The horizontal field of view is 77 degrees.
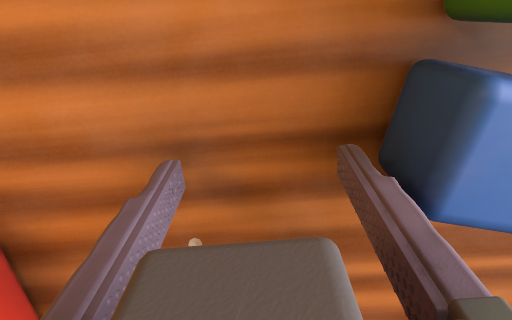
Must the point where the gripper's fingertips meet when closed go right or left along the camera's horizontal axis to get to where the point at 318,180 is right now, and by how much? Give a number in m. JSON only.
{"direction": "right", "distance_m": 0.035}

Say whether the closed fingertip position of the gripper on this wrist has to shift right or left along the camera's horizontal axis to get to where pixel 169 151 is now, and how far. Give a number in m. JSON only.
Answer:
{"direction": "left", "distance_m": 0.050}

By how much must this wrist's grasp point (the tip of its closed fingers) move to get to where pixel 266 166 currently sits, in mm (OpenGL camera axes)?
(4, 0, -15)

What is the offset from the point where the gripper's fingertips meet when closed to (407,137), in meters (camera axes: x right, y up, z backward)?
(0.067, 0.014, 0.023)

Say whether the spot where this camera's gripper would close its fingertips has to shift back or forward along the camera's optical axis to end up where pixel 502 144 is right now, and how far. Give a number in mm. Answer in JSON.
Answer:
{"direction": "back", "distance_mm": 56}

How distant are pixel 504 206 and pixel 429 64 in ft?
0.22

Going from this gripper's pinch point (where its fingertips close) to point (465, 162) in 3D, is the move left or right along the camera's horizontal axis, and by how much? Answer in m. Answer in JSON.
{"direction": "right", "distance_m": 0.074}

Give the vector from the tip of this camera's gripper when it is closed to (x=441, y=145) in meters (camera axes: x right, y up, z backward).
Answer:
(0.068, 0.009, 0.048)

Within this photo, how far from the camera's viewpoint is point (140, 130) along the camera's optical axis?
0.572 ft

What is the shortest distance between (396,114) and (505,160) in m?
0.05

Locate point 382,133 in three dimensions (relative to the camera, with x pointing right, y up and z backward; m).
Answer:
(0.069, 0.014, -0.175)

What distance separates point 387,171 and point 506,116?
5.9cm

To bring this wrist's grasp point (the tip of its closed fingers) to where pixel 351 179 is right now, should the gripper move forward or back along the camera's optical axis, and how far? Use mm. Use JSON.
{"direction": "back", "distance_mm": 29}

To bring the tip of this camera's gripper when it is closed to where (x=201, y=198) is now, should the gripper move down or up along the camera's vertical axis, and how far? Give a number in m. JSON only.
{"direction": "down", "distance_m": 0.020}

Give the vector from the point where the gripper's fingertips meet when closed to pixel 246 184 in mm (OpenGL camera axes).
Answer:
(-7, -11, -20)

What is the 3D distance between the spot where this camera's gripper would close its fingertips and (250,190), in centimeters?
2.6

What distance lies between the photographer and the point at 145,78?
0.16m

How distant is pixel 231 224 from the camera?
7.88 inches

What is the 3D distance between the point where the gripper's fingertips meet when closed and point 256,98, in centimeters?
3.6

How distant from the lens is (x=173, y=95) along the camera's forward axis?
0.546 ft
